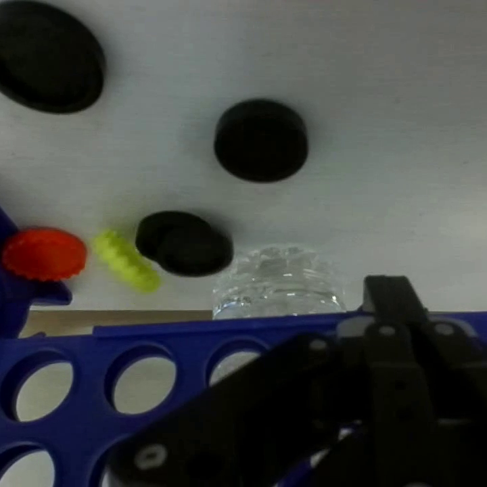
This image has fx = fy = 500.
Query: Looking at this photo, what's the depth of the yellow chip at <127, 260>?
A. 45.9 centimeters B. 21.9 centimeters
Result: B. 21.9 centimeters
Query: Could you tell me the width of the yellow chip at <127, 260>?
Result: 1.5 centimeters
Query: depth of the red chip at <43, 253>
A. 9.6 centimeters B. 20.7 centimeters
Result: B. 20.7 centimeters
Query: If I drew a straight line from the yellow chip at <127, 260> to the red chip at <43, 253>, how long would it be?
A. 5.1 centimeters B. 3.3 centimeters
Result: B. 3.3 centimeters
